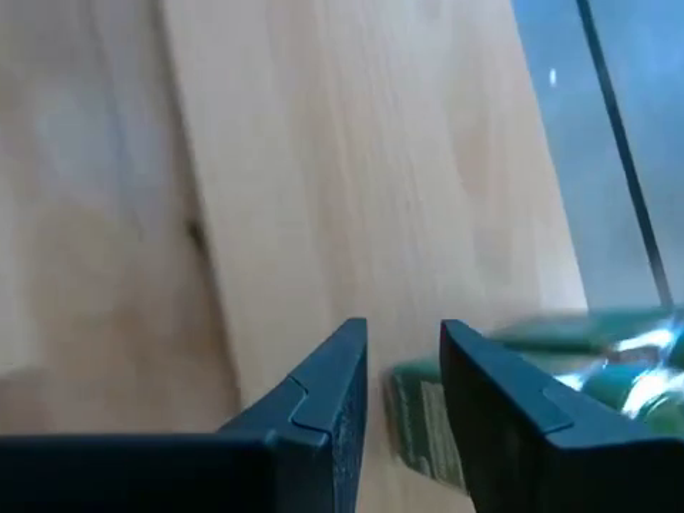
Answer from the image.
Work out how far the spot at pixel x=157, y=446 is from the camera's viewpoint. About 3.5 centimeters from the camera.
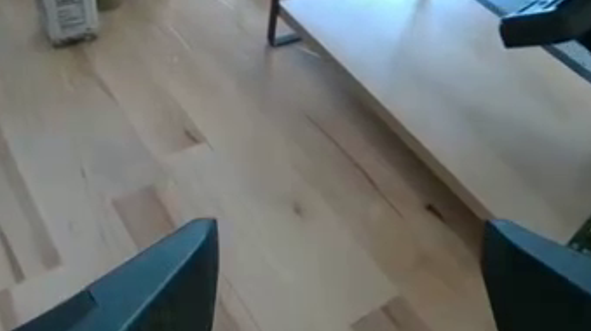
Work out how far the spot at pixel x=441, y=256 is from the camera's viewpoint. About 39.8 centimeters from the camera.
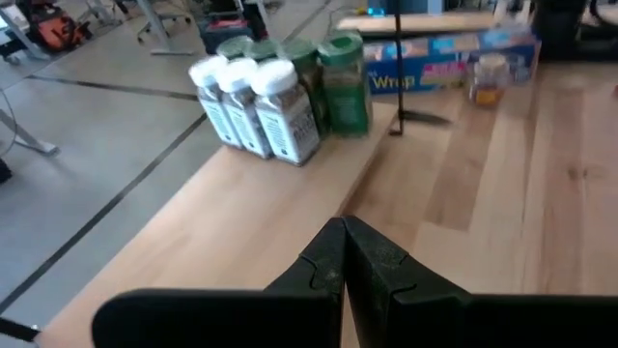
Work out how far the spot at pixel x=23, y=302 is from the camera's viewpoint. About 143.1 centimeters from the camera.
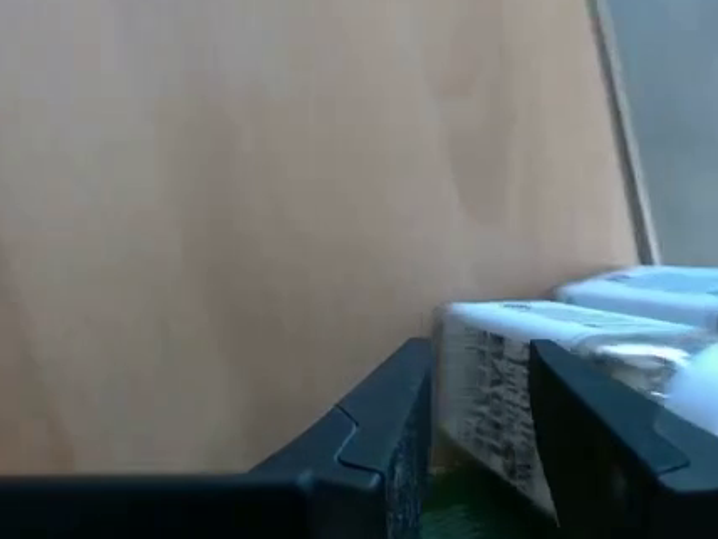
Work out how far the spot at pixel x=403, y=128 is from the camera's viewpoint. About 17.0 centimeters from the camera.
